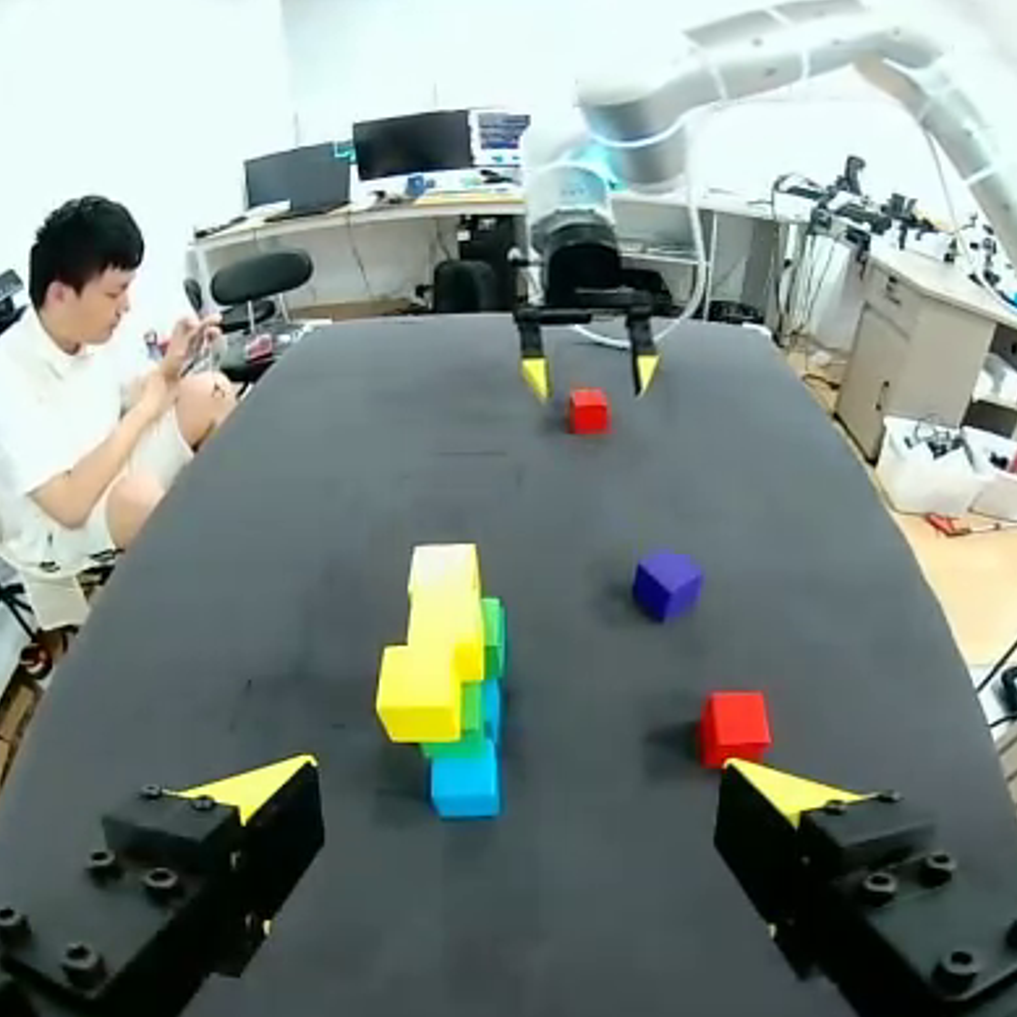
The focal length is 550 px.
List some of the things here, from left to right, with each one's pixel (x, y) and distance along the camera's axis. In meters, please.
- black office chair: [247, 288]; 1.336 m
- yellow block: [252, 790]; 0.085 m
- computer monitor: [309, 176]; 2.299 m
- yellow block: [416, 688]; 0.214 m
- computer monitor: [424, 142]; 2.225 m
- yellow block: [435, 566]; 0.259 m
- yellow block: [450, 620]; 0.236 m
- blue block: [466, 777]; 0.245 m
- green block: [495, 641]; 0.292 m
- red cube: [589, 409]; 0.487 m
- purple cube: [665, 584]; 0.329 m
- red cube: [733, 725]; 0.260 m
- white plastic bin: [916, 482]; 1.517 m

